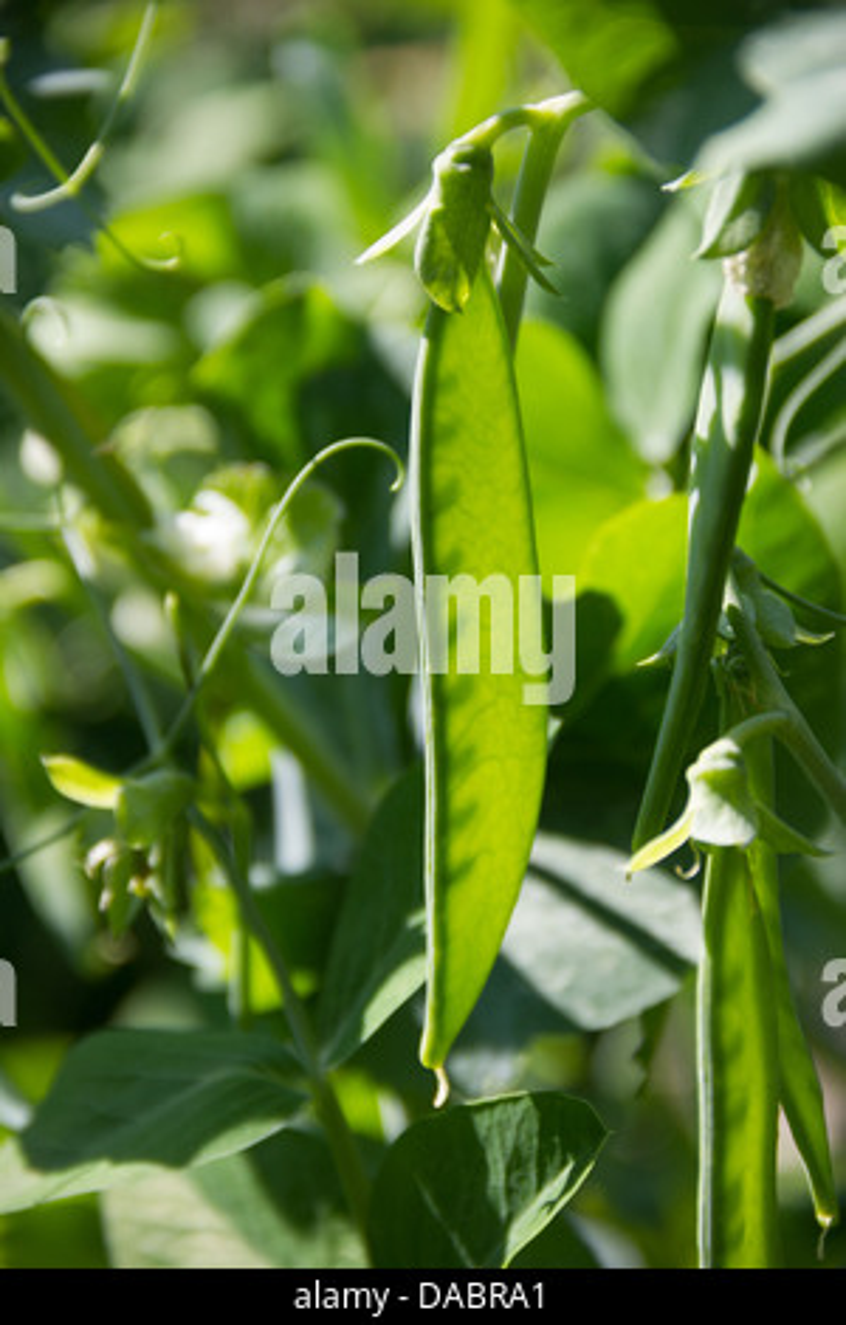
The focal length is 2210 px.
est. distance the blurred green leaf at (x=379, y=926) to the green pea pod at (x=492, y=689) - 54 mm
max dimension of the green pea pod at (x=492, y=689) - 77 mm
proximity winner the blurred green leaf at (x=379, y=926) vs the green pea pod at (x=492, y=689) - the green pea pod
